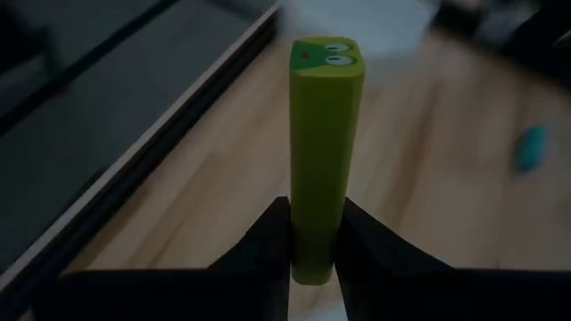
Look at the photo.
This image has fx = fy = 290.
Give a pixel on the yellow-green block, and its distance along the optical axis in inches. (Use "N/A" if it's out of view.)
326,134, 3 in
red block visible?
Nope.
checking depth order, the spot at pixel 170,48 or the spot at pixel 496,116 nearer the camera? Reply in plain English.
I'd say the spot at pixel 496,116.
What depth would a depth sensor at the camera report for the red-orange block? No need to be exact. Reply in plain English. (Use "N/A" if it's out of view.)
N/A
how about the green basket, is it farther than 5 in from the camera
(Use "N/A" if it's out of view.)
N/A
